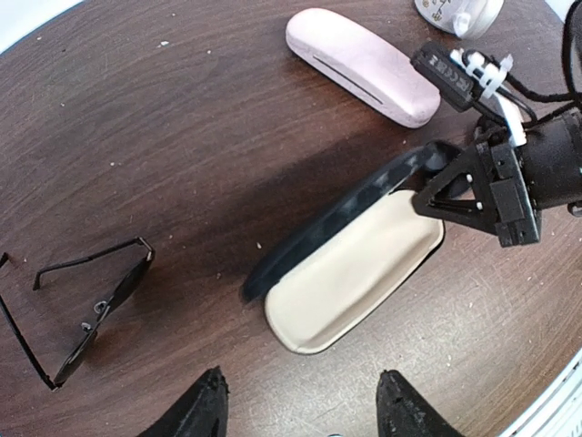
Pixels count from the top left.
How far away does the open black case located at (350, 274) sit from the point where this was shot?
226 millimeters.
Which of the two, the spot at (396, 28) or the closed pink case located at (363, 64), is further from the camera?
The spot at (396, 28).
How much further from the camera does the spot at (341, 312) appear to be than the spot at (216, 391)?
132 millimeters.
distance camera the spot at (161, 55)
260 millimeters.
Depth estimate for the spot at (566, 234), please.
271 millimeters.
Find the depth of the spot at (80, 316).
210 millimeters.
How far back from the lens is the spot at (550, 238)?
267 millimeters.
